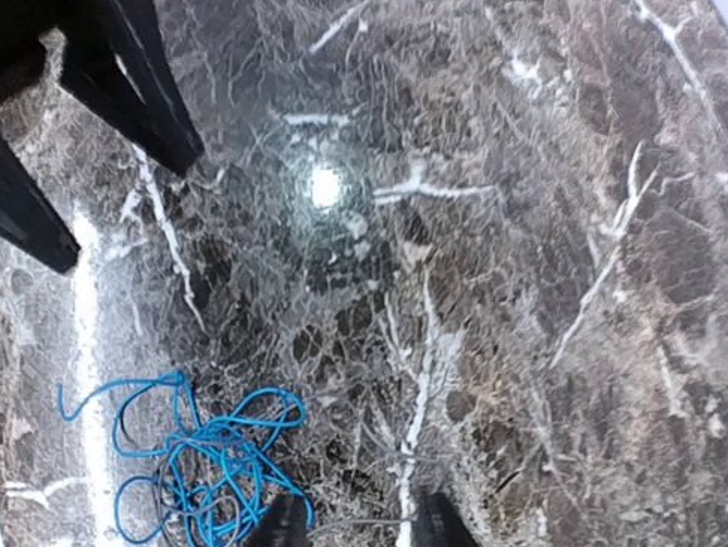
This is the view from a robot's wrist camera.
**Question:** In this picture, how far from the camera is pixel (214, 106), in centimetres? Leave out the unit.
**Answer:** 29.2

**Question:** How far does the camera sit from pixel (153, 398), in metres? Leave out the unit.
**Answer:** 0.245

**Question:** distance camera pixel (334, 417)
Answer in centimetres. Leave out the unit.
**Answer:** 25.0

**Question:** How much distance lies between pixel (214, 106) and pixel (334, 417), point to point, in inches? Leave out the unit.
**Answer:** 7.7

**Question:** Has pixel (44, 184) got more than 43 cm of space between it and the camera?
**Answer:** No

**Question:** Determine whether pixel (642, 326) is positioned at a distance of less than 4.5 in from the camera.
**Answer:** No

